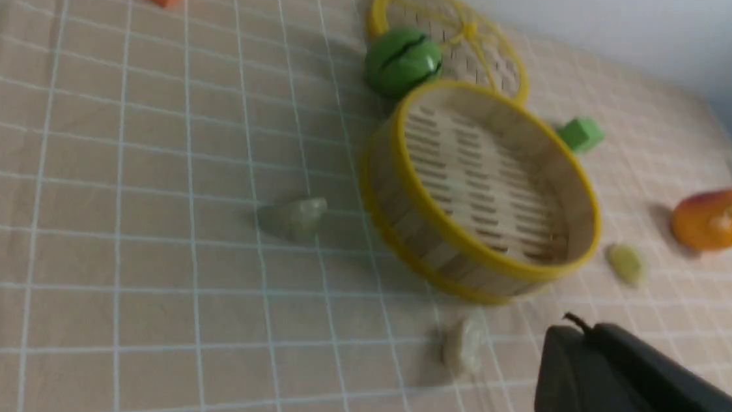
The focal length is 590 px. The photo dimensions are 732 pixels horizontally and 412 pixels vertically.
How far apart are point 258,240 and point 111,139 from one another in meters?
0.122

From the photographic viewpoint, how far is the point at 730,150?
3.041 ft

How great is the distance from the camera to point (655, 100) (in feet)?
2.936

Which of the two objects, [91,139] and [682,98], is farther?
[682,98]

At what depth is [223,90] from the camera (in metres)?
0.484

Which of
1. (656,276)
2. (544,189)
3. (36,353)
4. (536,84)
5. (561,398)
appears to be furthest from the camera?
(536,84)

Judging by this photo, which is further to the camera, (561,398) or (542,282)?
(542,282)

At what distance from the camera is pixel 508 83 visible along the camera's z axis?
2.204 ft

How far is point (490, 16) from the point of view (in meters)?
0.806

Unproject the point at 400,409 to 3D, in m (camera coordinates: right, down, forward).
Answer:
(0.024, 0.141, 0.406)

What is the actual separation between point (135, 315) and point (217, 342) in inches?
2.05

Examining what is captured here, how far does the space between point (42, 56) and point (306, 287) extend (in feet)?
0.814

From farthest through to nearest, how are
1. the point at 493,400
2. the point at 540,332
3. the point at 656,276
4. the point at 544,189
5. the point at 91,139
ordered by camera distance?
the point at 656,276, the point at 544,189, the point at 540,332, the point at 493,400, the point at 91,139

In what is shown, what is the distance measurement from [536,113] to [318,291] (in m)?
0.409

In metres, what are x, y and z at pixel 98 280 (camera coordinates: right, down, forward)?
(-0.162, 0.045, 0.353)

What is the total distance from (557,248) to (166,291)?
1.118ft

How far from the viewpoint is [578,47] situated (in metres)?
0.862

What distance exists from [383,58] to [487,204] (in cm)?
16.7

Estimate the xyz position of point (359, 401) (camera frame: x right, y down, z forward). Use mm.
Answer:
(-5, 132, 394)

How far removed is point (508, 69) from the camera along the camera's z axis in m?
0.686

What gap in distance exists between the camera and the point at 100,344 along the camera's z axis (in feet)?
1.102

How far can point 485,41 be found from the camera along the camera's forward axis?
68.9 cm

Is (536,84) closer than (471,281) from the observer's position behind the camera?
No
